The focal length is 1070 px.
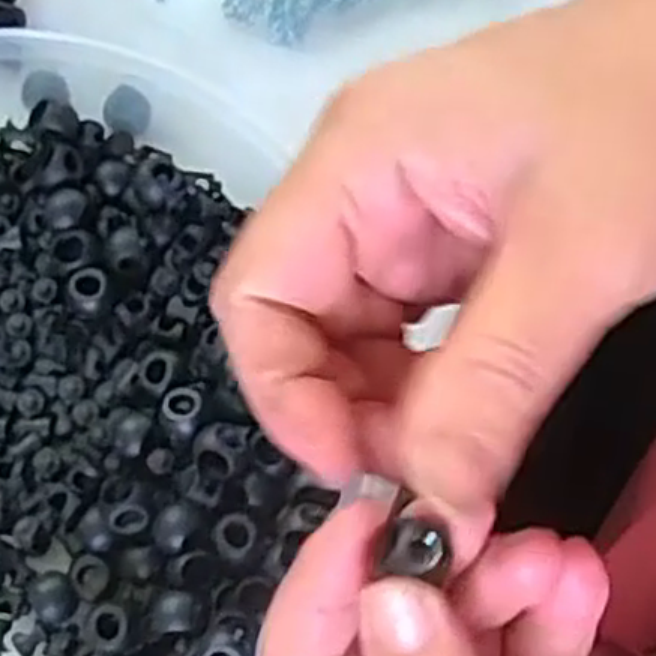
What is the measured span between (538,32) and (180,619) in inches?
6.96

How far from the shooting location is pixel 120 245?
336 millimetres

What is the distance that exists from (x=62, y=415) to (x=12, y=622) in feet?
0.213

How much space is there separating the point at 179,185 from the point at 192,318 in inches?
1.72

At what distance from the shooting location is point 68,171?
0.346 meters

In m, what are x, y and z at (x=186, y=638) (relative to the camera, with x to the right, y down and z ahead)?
(-0.039, 0.086, 0.288)

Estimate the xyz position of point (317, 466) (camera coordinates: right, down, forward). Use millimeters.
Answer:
(-2, 27, 209)

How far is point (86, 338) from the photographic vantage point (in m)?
0.337

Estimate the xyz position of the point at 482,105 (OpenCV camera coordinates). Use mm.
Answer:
(28, -40, 205)

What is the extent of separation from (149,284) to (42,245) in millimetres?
40

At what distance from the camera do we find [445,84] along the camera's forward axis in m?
0.208

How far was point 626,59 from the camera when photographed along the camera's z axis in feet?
0.664

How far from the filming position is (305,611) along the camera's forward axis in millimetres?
216

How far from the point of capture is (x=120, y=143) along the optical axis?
35.7 centimetres

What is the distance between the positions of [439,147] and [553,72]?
24 millimetres

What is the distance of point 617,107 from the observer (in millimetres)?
199

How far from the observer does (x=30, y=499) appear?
1.051 ft
